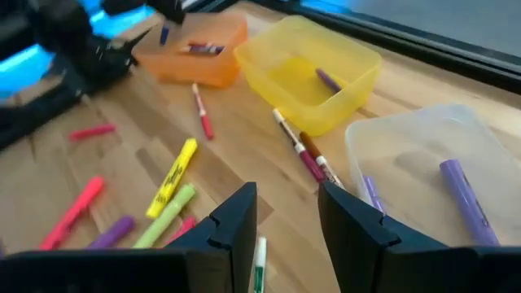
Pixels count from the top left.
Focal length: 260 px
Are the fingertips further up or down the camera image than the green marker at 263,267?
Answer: up
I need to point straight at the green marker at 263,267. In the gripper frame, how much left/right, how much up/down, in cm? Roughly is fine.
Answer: left by 1 centimeter, then down by 15 centimeters
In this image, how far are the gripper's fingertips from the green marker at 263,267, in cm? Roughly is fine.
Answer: 19 centimeters
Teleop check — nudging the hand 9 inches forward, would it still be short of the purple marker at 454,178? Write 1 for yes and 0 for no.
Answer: 0
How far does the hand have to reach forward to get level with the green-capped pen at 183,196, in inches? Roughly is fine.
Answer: 7 inches
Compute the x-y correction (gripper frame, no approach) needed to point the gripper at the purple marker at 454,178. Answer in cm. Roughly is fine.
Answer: right by 18 centimeters, then down by 7 centimeters
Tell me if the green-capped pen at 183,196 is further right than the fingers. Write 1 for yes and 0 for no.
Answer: 0
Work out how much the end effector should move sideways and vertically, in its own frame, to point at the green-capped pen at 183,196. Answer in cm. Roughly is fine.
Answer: left by 11 centimeters, then down by 12 centimeters
